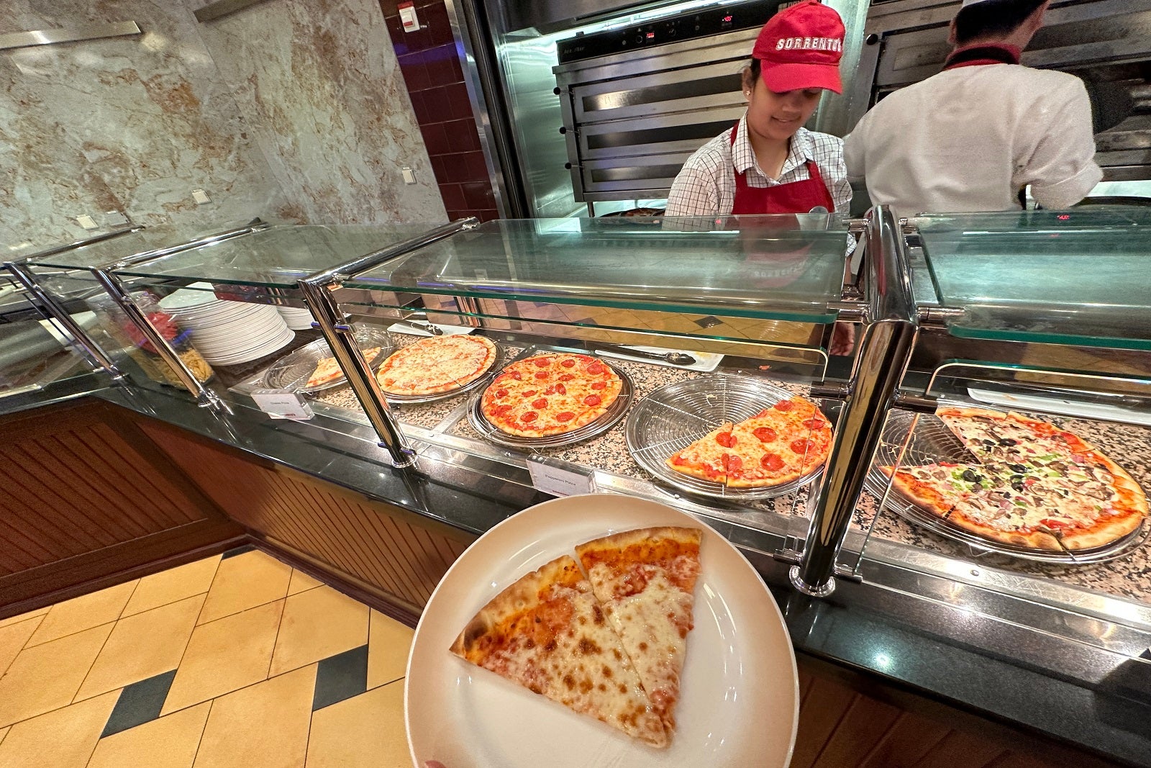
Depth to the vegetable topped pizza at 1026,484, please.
93 cm
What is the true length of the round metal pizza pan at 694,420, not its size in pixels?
45 cm
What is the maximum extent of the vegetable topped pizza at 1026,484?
46 cm
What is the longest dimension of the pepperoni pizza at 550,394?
36 cm
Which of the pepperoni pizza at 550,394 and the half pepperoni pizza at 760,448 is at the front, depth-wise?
the half pepperoni pizza
